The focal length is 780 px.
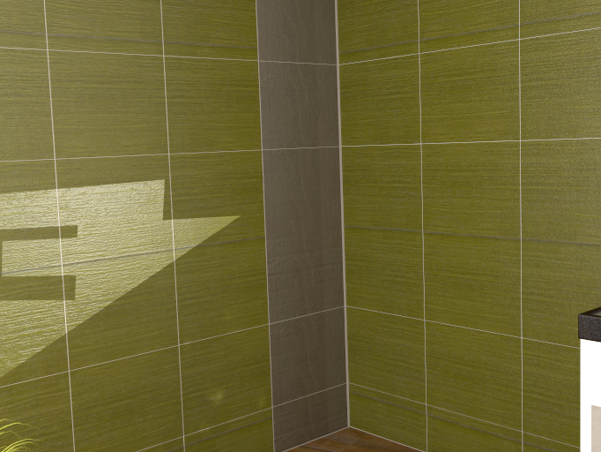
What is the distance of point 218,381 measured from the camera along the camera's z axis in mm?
3592

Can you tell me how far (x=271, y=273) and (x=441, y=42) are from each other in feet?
4.36

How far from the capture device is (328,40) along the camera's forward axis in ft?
13.0

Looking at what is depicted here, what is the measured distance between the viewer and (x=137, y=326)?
3.29 m

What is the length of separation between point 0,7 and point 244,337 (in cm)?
178

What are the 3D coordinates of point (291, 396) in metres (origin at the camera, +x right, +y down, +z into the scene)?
(-0.05, 0.85, 3.91)

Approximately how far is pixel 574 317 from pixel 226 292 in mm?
1504

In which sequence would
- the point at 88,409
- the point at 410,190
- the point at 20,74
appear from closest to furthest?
the point at 20,74 < the point at 88,409 < the point at 410,190

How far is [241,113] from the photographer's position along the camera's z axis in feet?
11.8

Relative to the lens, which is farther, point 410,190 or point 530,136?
point 410,190

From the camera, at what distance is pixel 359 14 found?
12.7 ft

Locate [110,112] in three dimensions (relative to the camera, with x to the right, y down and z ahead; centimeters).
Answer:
(-77, -46, 315)

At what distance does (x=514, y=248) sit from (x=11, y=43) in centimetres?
218

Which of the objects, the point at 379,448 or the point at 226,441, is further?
the point at 379,448

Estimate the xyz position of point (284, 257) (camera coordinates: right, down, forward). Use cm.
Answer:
(-8, 15, 383)

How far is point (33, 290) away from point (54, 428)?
558mm

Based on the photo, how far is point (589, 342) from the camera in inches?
66.6

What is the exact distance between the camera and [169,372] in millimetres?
3407

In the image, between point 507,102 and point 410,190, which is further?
point 410,190

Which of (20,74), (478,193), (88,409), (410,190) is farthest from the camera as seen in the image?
(410,190)

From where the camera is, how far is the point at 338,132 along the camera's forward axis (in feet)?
13.2

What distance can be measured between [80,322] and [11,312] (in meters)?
0.29

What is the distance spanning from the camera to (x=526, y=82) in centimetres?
324
